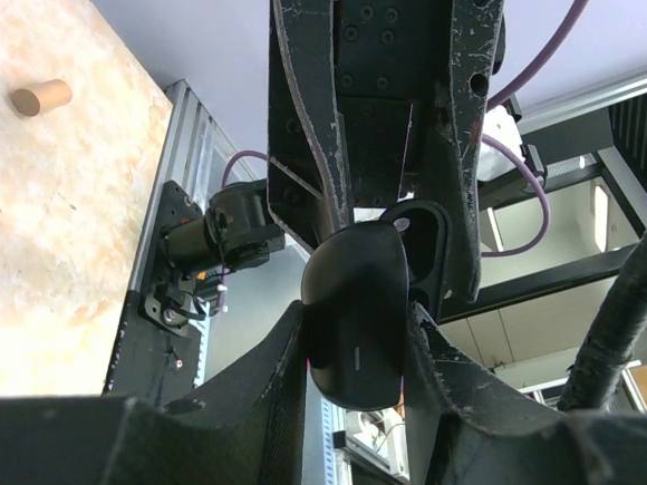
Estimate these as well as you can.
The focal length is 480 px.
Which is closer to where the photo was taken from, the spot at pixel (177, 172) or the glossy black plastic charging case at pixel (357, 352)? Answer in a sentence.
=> Checking the spot at pixel (177, 172) against the glossy black plastic charging case at pixel (357, 352), the one with less depth is the glossy black plastic charging case at pixel (357, 352).
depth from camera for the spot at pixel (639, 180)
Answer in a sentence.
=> The distance between the lens and the spot at pixel (639, 180) is 3.770m.
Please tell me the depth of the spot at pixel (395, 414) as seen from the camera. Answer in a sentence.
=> Measured from the camera, the spot at pixel (395, 414) is 1.173m away.
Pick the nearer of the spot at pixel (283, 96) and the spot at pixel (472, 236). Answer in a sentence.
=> From the camera's viewpoint, the closer of the spot at pixel (283, 96) and the spot at pixel (472, 236) is the spot at pixel (472, 236).
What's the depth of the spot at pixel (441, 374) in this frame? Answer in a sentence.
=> The estimated depth of the spot at pixel (441, 374) from the camera is 0.088m.
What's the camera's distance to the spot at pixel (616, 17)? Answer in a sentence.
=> The scene depth at the spot at pixel (616, 17) is 0.688m.
